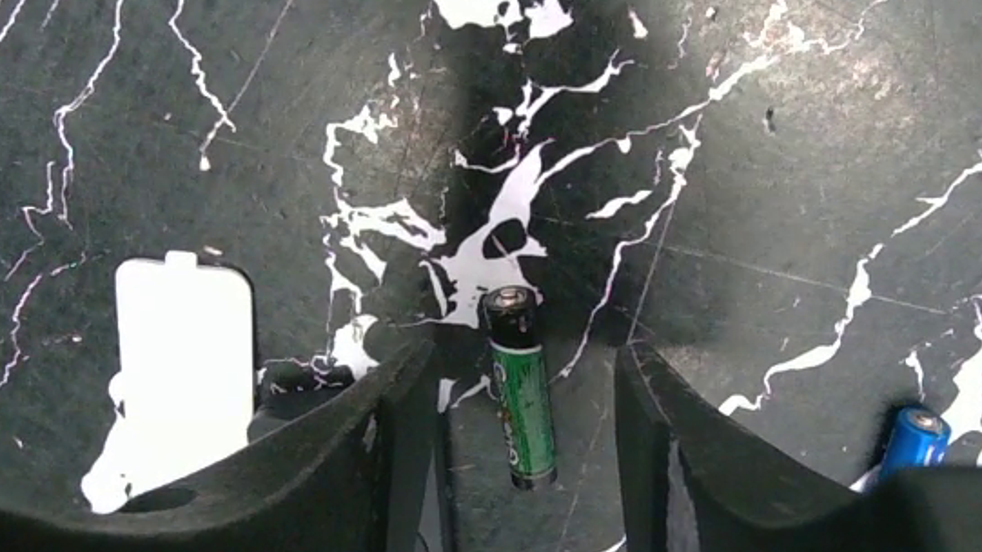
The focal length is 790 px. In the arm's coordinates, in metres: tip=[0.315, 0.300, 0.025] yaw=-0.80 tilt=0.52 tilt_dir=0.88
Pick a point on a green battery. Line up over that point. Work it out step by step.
Green battery: at (520, 378)
Where the gripper would land: (521, 353)
Gap right in the image ≈ 0.000 m
Gap up in the image ≈ -0.004 m
Image right, in the arm's axes = (cos(yaw), sin(yaw)) = (cos(-0.80), sin(-0.80)) = (0.697, -0.717)
Image up, in the arm's axes = (-sin(yaw), cos(yaw)) = (0.717, 0.697)
Move = gap right × image right + gap up × image up = 0.000 × (0.697, -0.717) + (-0.004) × (0.717, 0.697) = (-0.003, -0.003) m
New position = tip + move = (0.315, 0.300) + (-0.003, -0.003) = (0.312, 0.297) m
Length of the move = √((-0.003)² + (-0.003)²) = 0.004 m
Lined up already (within 0.02 m)? 0.004 < 0.02, so yes
